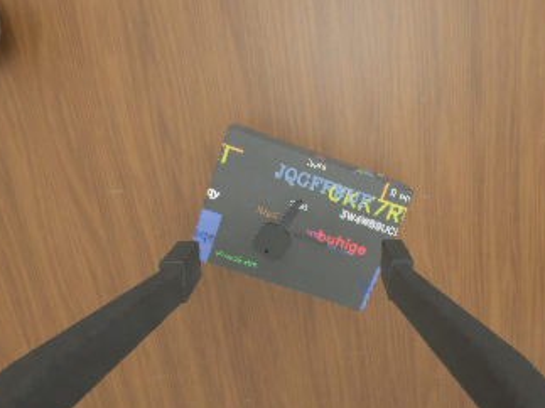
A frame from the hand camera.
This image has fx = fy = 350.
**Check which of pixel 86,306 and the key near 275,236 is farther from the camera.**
pixel 86,306

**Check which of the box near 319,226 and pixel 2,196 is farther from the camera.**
pixel 2,196

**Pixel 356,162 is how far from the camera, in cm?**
27.7 cm

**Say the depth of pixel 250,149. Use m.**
0.261 m

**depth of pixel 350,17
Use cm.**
24.1 cm

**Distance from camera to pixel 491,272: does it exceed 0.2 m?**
yes

